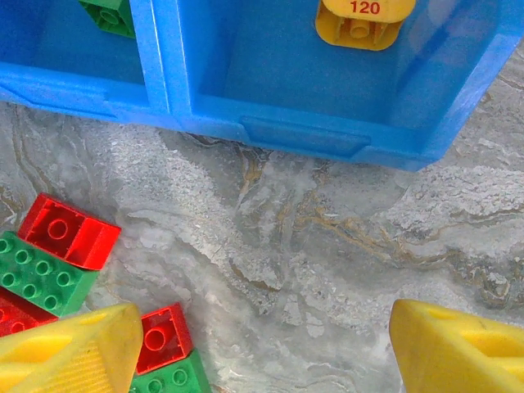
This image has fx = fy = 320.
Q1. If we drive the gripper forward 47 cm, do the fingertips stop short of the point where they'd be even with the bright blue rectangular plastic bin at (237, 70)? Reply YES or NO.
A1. NO.

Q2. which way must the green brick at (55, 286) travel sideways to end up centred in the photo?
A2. Right.

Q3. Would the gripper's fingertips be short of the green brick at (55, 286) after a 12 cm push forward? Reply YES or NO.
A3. NO.

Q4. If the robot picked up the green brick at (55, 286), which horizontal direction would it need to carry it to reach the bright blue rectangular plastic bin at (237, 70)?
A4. Right.

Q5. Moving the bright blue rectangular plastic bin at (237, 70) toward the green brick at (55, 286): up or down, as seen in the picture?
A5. Down.

